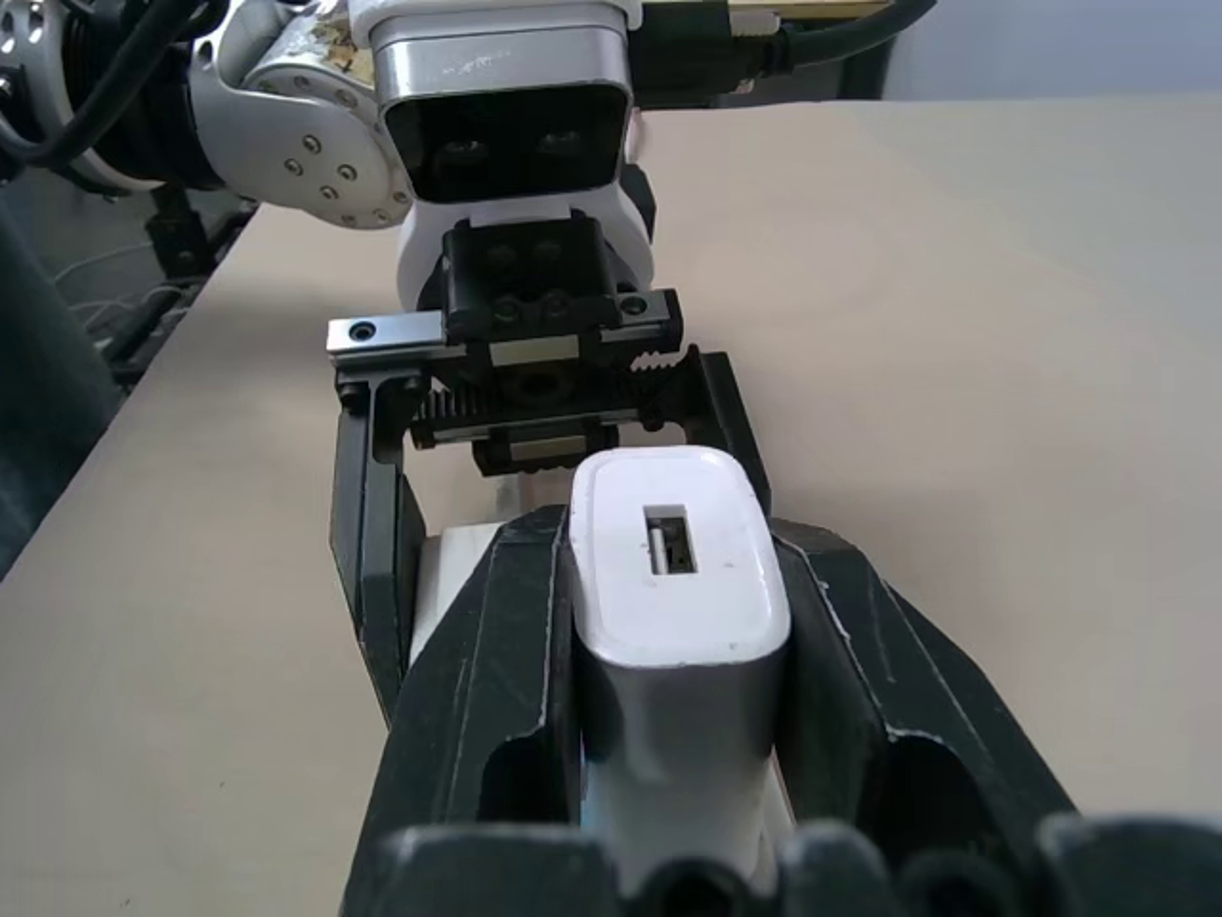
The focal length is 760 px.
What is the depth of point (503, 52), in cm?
12.2
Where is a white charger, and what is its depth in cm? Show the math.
Position in the image: (680, 606)
Opposite edges: (582, 673), (782, 663)
Span in the image = √((782 - 582)² + (673 - 663)²) = 200 px
True span ≈ 1.9 cm
Depth = focal length · true span / span in the image = 760 · 1.9 / 200 = 7.2 cm
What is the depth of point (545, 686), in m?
0.062
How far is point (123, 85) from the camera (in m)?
0.193
